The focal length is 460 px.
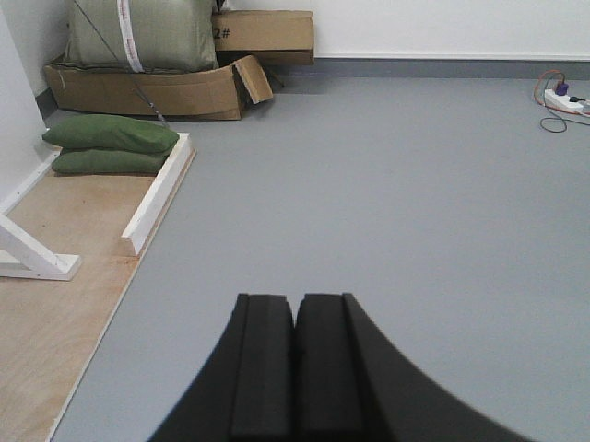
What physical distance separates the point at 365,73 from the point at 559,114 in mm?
984

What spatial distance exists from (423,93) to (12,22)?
1916mm

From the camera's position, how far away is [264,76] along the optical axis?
2.28 meters

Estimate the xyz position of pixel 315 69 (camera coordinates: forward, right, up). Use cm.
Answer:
(257.0, 11.5, 77.1)

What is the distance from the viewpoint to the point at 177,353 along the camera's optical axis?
3.793ft

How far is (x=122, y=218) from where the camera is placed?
1.57 metres

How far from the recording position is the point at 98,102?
218.1cm

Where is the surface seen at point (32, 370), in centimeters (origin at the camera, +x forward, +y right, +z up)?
(111.0, -63.3, -39.6)

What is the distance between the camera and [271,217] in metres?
1.59

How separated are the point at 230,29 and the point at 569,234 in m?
1.68

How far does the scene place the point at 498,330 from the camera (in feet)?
3.93

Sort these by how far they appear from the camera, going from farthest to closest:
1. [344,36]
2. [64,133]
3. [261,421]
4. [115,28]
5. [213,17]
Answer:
[344,36]
[213,17]
[115,28]
[64,133]
[261,421]

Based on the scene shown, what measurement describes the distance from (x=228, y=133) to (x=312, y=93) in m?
0.58

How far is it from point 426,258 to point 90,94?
1.69 metres

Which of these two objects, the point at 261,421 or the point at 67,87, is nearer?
the point at 261,421

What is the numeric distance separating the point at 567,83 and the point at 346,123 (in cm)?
129.1

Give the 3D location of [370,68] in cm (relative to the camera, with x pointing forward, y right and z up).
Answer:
(254.1, 41.4, 76.7)

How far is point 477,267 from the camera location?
4.531ft

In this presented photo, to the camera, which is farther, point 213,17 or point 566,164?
point 213,17

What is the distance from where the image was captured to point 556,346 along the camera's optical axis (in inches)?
45.50

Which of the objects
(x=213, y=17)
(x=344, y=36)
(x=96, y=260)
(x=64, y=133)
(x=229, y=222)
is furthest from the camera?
(x=344, y=36)

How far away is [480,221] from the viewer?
1551 millimetres

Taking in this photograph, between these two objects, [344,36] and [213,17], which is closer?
[213,17]
